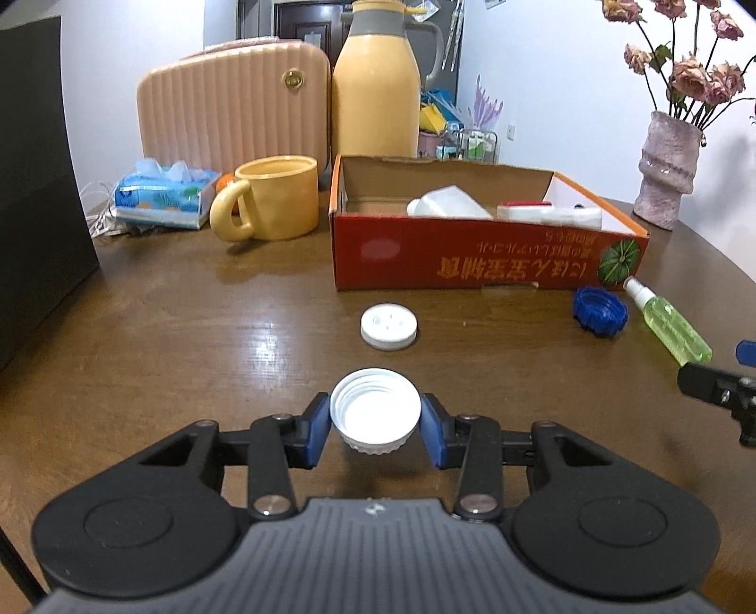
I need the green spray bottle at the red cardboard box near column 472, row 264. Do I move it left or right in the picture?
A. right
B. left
B
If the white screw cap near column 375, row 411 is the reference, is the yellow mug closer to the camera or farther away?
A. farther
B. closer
A
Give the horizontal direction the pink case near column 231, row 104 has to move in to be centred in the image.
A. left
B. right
B
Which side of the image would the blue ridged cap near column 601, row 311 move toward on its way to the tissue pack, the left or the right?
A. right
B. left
B
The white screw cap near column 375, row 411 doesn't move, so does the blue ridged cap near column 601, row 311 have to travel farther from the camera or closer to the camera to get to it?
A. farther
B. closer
B
